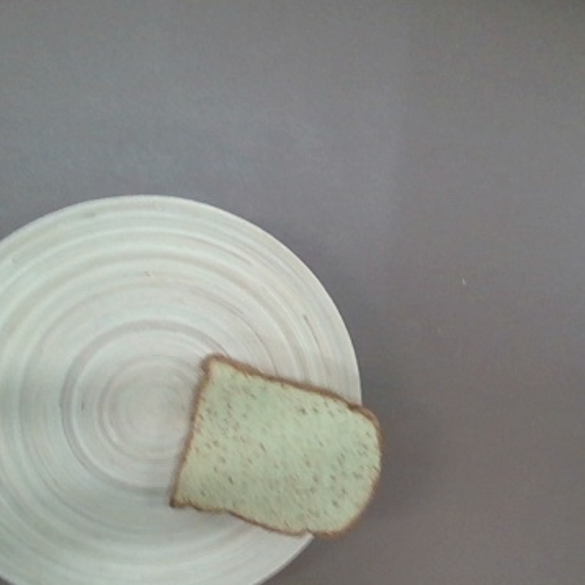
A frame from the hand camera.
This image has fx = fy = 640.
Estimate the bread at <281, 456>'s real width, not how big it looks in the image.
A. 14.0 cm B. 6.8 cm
A
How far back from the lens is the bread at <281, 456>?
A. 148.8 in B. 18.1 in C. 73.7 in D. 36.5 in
B
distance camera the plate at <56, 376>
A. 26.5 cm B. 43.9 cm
B
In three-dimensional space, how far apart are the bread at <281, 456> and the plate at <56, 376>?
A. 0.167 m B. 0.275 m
A
